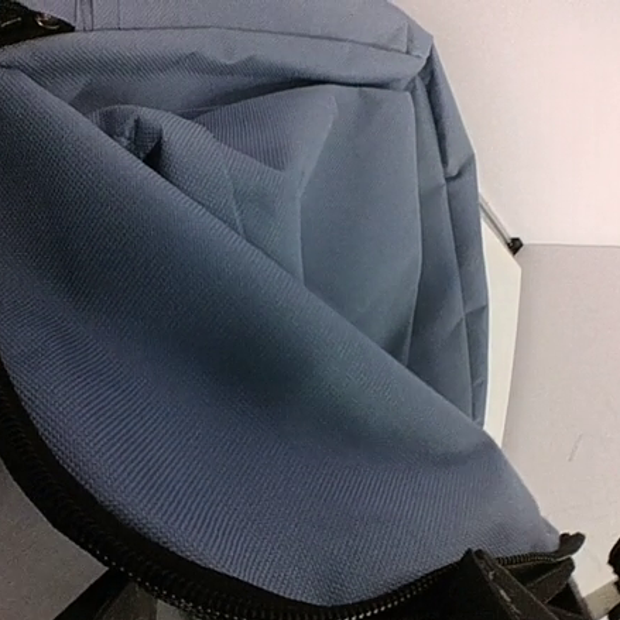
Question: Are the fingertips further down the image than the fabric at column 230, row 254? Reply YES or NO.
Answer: YES.

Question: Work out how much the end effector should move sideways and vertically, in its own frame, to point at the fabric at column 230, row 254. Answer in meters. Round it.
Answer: The gripper should go 0.02 meters to the left and 0.06 meters up.

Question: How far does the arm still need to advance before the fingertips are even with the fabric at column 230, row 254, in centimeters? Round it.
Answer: 4 centimeters forward.

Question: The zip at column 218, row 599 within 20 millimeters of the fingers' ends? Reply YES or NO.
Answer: NO

